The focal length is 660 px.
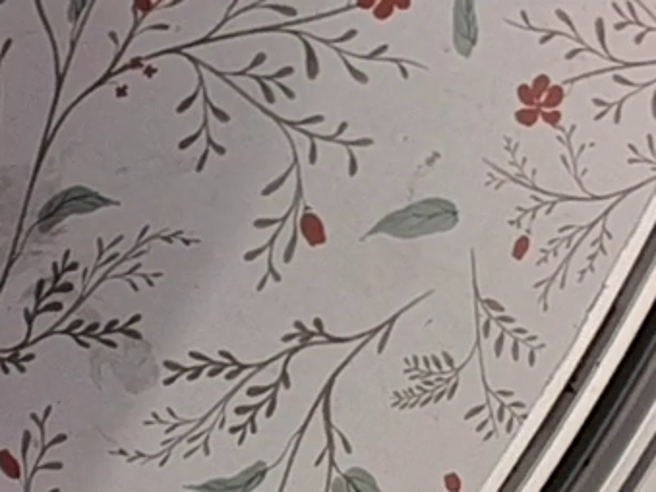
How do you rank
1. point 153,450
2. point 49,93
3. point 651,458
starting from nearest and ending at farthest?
point 49,93, point 153,450, point 651,458

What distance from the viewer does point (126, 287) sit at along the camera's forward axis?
19.9 cm

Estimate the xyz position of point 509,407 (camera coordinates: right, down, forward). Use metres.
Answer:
(0.063, 0.058, 0.222)

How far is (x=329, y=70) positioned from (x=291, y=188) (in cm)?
3.8

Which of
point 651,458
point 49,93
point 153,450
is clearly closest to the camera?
point 49,93

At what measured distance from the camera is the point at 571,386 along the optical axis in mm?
228

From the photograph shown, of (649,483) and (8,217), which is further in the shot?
(649,483)

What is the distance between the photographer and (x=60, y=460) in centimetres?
20.3

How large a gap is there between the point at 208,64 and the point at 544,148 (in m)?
0.11

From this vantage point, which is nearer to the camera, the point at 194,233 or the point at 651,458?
the point at 194,233

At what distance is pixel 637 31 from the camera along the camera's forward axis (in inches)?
8.21

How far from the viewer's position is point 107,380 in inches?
7.95

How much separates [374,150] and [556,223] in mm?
68

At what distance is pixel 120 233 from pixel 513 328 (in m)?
0.13

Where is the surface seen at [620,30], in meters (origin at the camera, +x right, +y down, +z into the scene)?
(0.102, -0.076, 0.208)

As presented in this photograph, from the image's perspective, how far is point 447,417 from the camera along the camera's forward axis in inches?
8.63

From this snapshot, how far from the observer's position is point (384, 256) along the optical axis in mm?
208

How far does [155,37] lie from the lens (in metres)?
0.19

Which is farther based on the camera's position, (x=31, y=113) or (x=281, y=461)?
(x=281, y=461)

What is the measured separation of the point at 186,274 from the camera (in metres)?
0.20

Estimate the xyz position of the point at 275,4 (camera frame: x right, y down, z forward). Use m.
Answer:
(-0.017, -0.073, 0.192)

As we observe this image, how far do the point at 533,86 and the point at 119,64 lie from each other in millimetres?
133

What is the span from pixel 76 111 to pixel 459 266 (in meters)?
0.13
